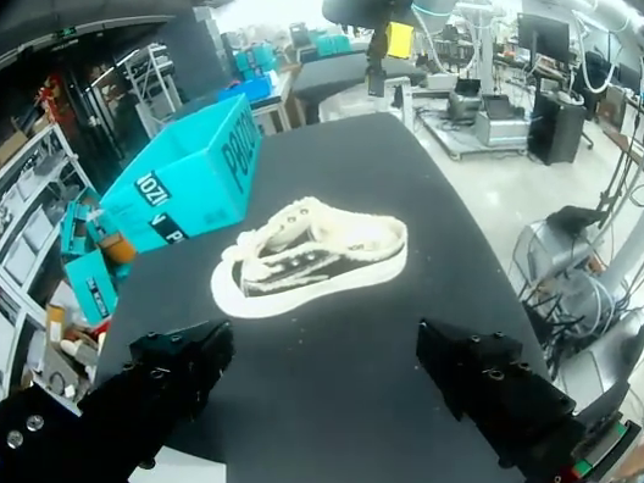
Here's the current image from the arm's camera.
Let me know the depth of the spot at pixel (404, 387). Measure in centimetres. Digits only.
22.6
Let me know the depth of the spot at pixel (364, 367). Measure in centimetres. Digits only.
25.1
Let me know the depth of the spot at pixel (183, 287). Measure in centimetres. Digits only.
38.7
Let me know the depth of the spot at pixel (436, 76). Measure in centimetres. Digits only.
240.2
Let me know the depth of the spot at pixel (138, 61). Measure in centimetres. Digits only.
234.9
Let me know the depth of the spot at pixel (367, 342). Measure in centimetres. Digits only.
27.0
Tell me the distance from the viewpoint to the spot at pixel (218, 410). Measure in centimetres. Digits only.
24.1
